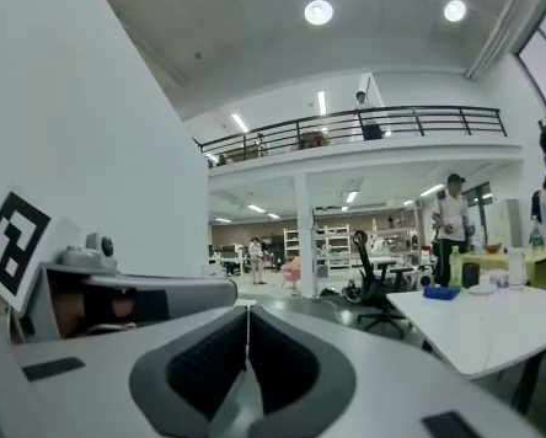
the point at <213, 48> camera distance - 11 ft
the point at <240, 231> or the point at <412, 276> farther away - The point at <240, 231>
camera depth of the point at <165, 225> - 4 ft
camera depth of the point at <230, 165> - 12 ft
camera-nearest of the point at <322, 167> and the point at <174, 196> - The point at <174, 196>
